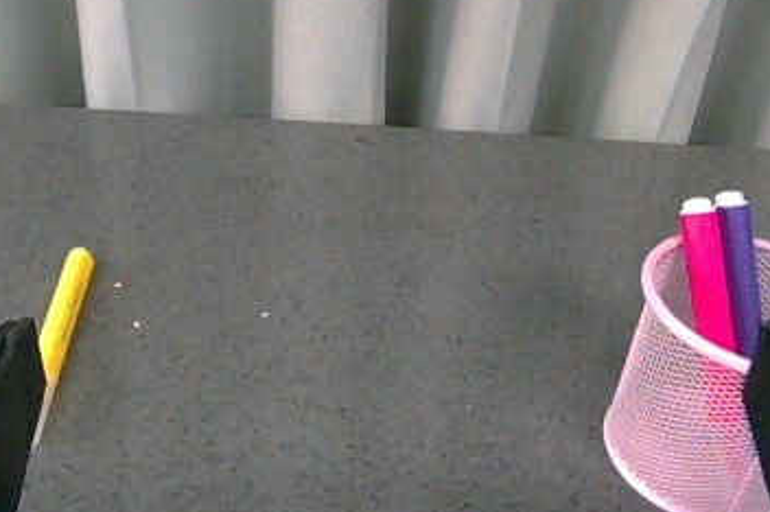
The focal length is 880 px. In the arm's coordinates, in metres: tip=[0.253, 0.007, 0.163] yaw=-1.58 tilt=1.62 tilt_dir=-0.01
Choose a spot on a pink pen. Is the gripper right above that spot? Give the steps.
Pink pen: pixel (703, 241)
Going straight down, the gripper lands: below the picture
Error right in the picture ~ 0.157 m
Error up in the picture ~ 0.221 m
Picture right, in the arm's axes = (cos(yaw), sin(yaw)) = (cos(-1.58), sin(-1.58)) = (-0.009, -1.000)
Picture up, in the arm's axes = (-sin(yaw), cos(yaw)) = (1.000, -0.009)
Move = error right * picture right + error up * picture up = 0.157 * (-0.009, -1.000) + 0.221 * (1.000, -0.009) = (0.220, -0.159) m
New position = tip + move = (0.253, 0.007) + (0.220, -0.159) = (0.473, -0.152) m
Distance to move = sqrt(0.220**2 + (-0.159)**2) = 0.271 m
Lined up (within 0.02 m)? 0.271 >= 0.02, so no
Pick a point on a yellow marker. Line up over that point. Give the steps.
Yellow marker: pixel (60, 344)
Going straight down, the gripper lands: below the picture
Error right in the picture ~ -0.126 m
Error up in the picture ~ 0.271 m
Picture right, in the arm's axes = (cos(yaw), sin(yaw)) = (cos(-1.58), sin(-1.58)) = (-0.009, -1.000)
Picture up, in the arm's axes = (-sin(yaw), cos(yaw)) = (1.000, -0.009)
Move = error right * picture right + error up * picture up = -0.126 * (-0.009, -1.000) + 0.271 * (1.000, -0.009) = (0.272, 0.124) m
New position = tip + move = (0.253, 0.007) + (0.272, 0.124) = (0.525, 0.131) m
Distance to move = sqrt(0.272**2 + 0.124**2) = 0.299 m
Lined up to begin with (within 0.02 m)? 0.299 >= 0.02, so no
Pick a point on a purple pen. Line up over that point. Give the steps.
Purple pen: pixel (736, 215)
Going straight down, the gripper lands: below the picture
Error right in the picture ~ 0.169 m
Error up in the picture ~ 0.226 m
Picture right, in the arm's axes = (cos(yaw), sin(yaw)) = (cos(-1.58), sin(-1.58)) = (-0.009, -1.000)
Picture up, in the arm's axes = (-sin(yaw), cos(yaw)) = (1.000, -0.009)
Move = error right * picture right + error up * picture up = 0.169 * (-0.009, -1.000) + 0.226 * (1.000, -0.009) = (0.224, -0.171) m
New position = tip + move = (0.253, 0.007) + (0.224, -0.171) = (0.477, -0.164) m
Distance to move = sqrt(0.224**2 + (-0.171)**2) = 0.282 m
Lined up to begin with (within 0.02 m)? 0.282 >= 0.02, so no
